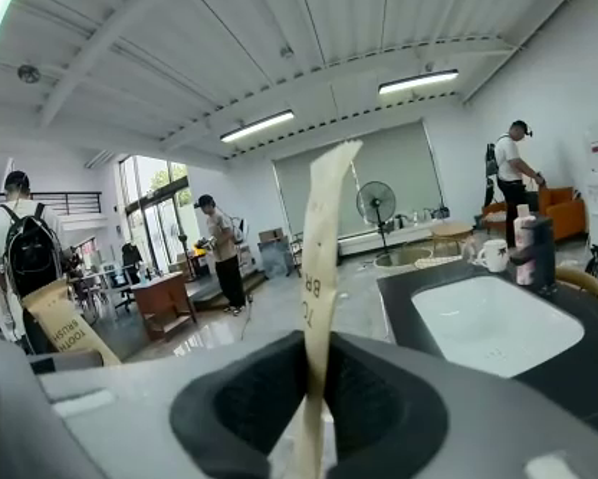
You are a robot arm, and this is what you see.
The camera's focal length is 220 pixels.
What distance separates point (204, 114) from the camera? 281.1 cm
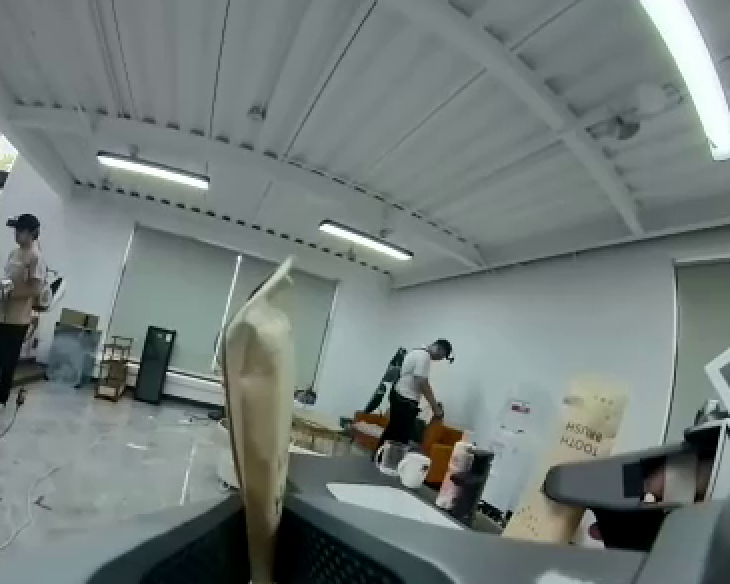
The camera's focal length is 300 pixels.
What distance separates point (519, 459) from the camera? 271.6 cm
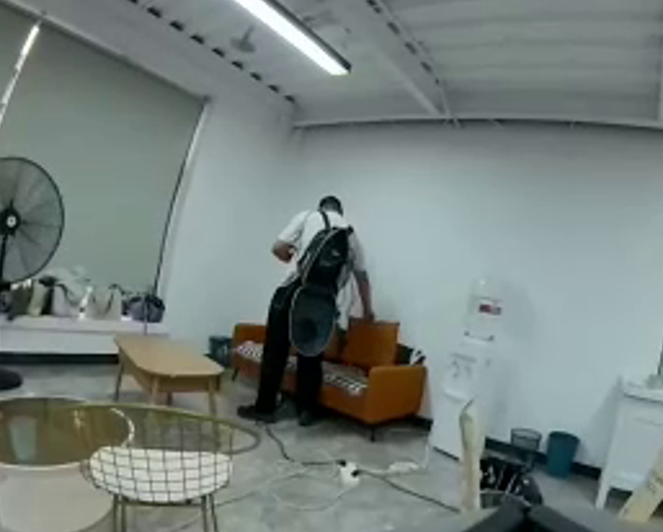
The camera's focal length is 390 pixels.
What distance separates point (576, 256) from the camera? 253.6 cm
